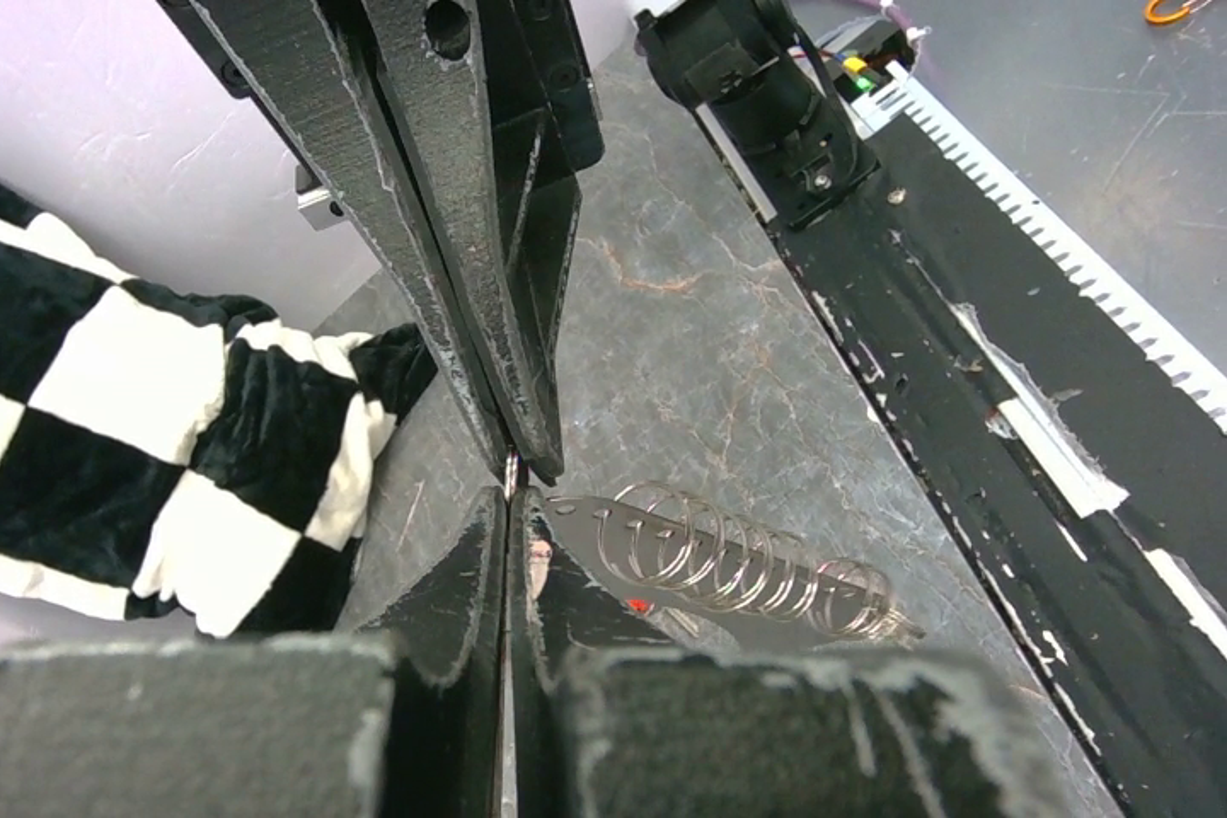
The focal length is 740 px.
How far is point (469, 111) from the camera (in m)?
0.126
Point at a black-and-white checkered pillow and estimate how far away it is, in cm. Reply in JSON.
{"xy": [79, 433], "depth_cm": 62.8}
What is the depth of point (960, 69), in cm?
47.8
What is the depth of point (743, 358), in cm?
50.5
